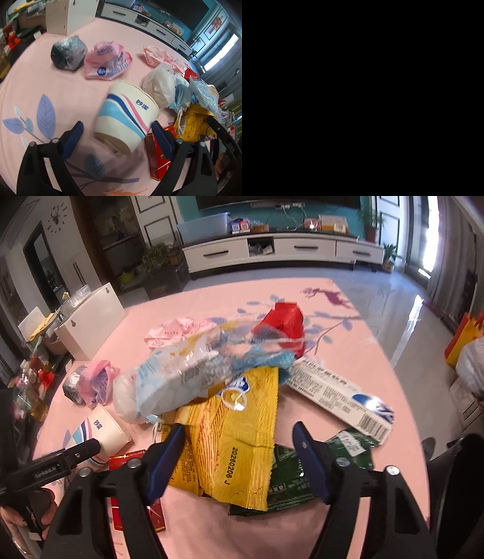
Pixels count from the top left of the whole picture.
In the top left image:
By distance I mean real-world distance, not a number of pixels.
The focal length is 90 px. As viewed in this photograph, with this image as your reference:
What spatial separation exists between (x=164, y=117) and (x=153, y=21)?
1780 millimetres

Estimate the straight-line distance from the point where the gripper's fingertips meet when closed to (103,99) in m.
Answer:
0.04

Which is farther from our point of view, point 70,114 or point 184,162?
point 70,114

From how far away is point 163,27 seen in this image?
1.20 m

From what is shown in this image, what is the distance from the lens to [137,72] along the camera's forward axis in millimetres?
199

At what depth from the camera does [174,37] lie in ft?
4.28

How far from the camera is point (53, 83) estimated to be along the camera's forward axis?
129mm

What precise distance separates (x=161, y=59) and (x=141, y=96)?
162mm

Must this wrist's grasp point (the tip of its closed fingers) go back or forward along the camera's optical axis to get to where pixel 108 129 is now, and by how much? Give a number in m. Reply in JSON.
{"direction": "back", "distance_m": 0.046}

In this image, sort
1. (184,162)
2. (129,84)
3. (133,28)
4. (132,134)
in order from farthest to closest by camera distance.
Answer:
(133,28)
(129,84)
(132,134)
(184,162)

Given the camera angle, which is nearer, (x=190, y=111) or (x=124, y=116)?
(x=124, y=116)

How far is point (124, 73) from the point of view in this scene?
18.6 cm

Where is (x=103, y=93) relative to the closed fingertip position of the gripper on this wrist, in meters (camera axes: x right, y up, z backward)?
(-0.023, 0.041, -0.020)

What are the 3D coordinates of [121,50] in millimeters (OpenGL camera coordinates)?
(6, 77, -141)

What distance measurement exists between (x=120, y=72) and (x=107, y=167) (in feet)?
0.50

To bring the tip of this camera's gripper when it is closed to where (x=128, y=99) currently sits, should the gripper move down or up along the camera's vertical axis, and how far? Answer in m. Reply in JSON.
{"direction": "up", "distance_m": 0.032}

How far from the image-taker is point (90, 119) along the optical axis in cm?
12.6

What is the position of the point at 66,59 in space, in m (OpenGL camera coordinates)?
(-0.081, 0.060, -0.124)

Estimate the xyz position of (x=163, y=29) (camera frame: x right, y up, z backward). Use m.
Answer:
(0.857, 1.261, -1.226)

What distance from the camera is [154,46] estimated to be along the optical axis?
205 mm

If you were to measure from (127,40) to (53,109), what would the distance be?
0.909 ft

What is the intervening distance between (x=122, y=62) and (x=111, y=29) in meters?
0.22

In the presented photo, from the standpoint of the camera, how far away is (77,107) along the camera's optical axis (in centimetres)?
12.7

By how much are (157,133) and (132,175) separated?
0.269 ft

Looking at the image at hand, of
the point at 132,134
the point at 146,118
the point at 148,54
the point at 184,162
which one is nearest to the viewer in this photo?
the point at 184,162

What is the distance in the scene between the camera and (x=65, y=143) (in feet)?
0.21

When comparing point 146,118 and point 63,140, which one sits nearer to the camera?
point 63,140
